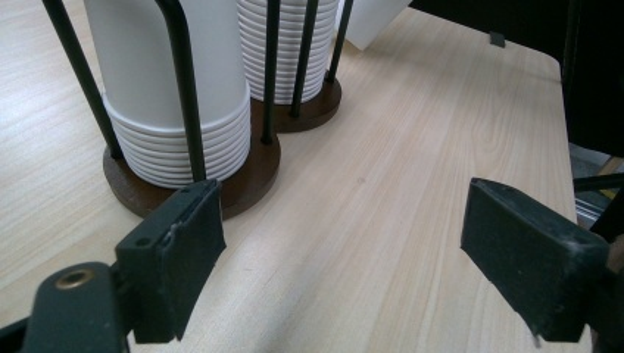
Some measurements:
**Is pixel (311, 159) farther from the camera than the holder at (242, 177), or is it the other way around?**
Pixel (311, 159).

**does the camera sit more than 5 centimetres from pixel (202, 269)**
Yes.

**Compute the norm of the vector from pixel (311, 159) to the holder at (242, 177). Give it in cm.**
About 6 centimetres.

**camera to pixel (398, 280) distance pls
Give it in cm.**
About 18 centimetres.

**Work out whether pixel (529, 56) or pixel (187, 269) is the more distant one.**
Pixel (529, 56).

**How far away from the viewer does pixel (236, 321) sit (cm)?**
About 15 centimetres.

